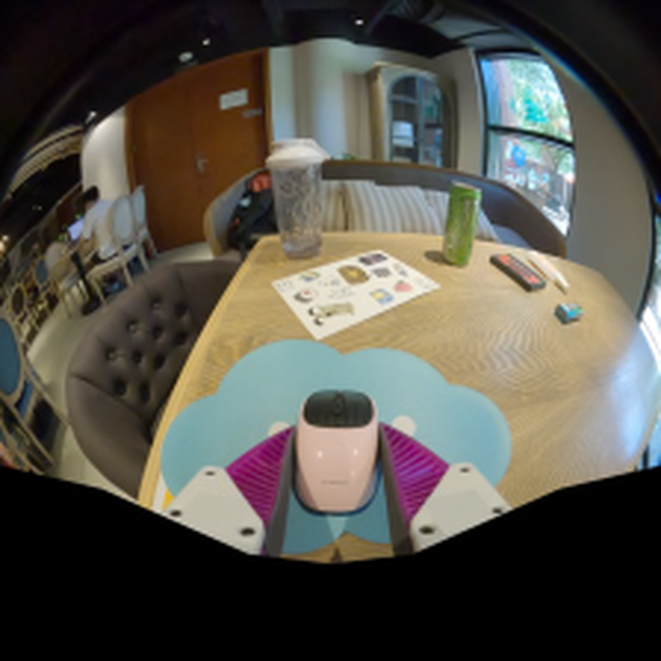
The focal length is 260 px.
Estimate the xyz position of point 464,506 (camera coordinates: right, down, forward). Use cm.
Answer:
(4.7, 6.2, 6.5)

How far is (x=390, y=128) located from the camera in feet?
5.979

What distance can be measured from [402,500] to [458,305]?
1.033ft

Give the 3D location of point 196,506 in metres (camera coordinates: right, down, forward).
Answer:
(-0.049, 0.064, 0.066)

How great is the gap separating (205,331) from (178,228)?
3.151m

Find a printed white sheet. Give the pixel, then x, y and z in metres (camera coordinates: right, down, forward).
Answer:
(355, 290), at (0.035, -0.056, 0.368)

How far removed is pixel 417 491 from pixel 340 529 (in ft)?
0.335

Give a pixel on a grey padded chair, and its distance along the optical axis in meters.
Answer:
(134,340), 0.487 meters

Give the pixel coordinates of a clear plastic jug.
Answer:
(299, 193)

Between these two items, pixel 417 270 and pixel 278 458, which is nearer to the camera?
pixel 278 458

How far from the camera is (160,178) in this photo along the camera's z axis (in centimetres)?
217.9

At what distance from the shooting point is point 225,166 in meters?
2.293

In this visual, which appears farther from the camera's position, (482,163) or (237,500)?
(482,163)

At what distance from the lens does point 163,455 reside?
18.1 cm

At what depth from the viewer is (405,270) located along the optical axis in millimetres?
410

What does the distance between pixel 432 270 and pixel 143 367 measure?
66.5cm

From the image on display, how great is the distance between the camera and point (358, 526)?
0.468 feet

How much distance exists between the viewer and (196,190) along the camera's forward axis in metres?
2.393

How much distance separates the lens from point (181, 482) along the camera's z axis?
16.4 cm

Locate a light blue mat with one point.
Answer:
[281, 390]

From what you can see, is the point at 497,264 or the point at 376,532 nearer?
the point at 376,532

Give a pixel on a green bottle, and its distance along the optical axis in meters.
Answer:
(461,219), 0.370 meters

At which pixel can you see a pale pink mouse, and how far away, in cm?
(337,455), 12.6 cm
